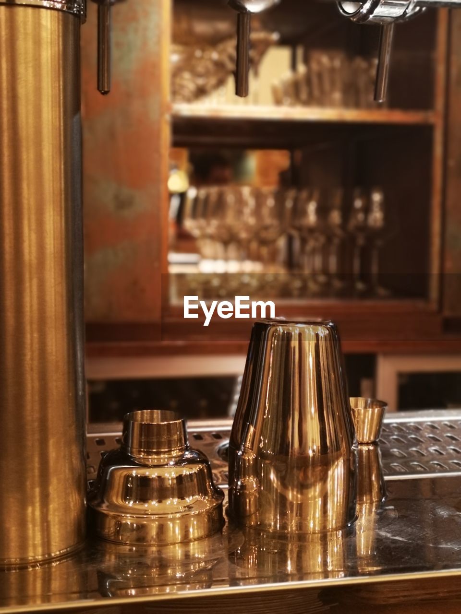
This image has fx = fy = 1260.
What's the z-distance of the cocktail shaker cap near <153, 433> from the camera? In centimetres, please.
Around 89.3 centimetres
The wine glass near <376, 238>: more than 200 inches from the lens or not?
Nope
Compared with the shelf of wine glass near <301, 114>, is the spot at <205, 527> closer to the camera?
Yep
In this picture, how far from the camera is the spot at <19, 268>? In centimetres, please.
Around 83.9 centimetres
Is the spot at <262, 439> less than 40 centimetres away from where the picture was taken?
Nope
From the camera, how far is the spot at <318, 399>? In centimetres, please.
Around 89.0 centimetres
